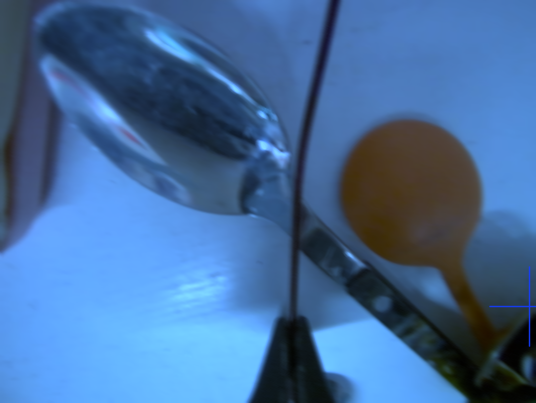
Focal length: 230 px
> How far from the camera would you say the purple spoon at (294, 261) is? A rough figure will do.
9 centimeters
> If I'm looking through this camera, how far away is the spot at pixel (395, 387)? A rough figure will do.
10 centimeters
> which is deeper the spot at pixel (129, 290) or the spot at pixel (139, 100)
the spot at pixel (129, 290)
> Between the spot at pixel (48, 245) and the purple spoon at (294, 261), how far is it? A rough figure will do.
9 centimeters
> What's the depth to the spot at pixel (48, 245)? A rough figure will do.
9 centimeters
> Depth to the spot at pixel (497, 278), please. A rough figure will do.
8 centimeters
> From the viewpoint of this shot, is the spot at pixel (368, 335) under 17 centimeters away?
yes
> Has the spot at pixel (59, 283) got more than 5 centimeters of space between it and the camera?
yes
